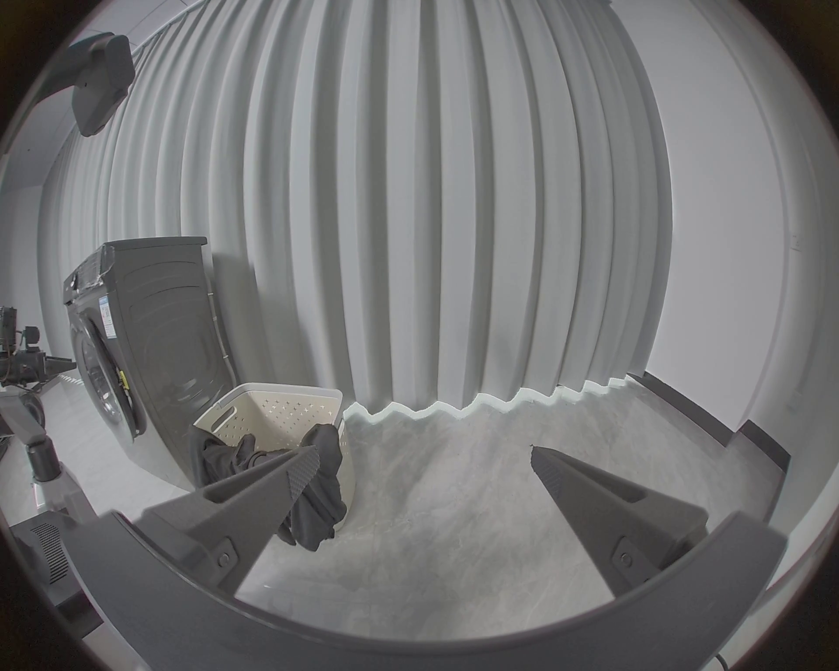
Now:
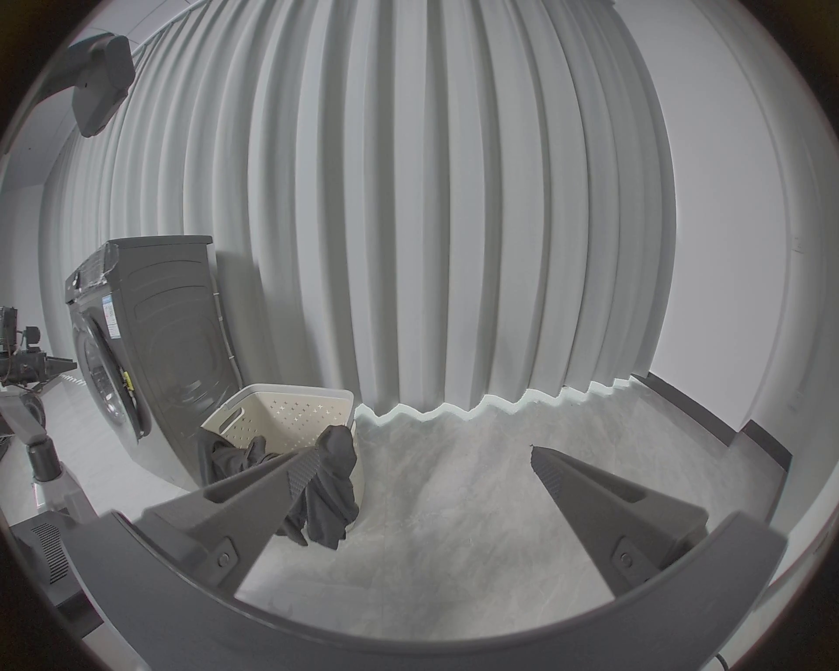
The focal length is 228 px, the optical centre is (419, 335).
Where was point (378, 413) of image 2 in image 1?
[371, 411]
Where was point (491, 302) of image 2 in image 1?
[484, 302]
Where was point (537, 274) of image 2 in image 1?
[529, 273]
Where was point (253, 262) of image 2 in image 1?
[248, 263]
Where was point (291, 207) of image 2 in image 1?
[284, 207]
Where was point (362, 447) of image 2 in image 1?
[354, 446]
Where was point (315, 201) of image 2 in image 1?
[307, 201]
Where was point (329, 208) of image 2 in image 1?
[321, 208]
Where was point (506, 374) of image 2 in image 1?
[499, 373]
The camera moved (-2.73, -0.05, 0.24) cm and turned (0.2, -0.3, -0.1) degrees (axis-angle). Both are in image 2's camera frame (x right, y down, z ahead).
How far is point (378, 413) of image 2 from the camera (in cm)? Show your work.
Match in image 1: (371, 411)
Lens distortion: small
With the camera's turn undone = (371, 411) rotated by (-0.2, 0.3, 0.1) degrees = (372, 412)
Parallax in x = 372 - 378 = -6 px, too small to triangulate
Depth ~ 99.5 cm
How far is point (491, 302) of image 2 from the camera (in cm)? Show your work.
Match in image 1: (484, 302)
Lens distortion: small
With the camera's turn undone = (484, 302) rotated by (-0.2, 0.3, 0.1) degrees = (485, 303)
Parallax in x = 485 - 491 = -6 px, too small to triangulate
Depth ~ 90.9 cm
